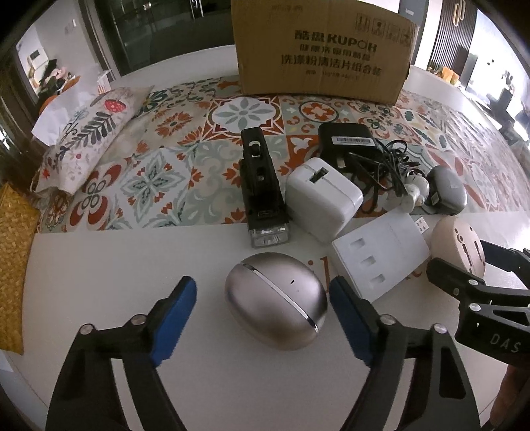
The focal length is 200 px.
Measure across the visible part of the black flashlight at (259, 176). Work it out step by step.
Actual size ≈ 8.3 cm
Opposite edges: (250, 127), (272, 245)
Size in the image = √((272 − 250)² + (245 − 127)²) = 120 px
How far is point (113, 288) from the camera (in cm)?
13.4
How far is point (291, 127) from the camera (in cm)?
20.2
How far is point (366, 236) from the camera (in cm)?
12.5
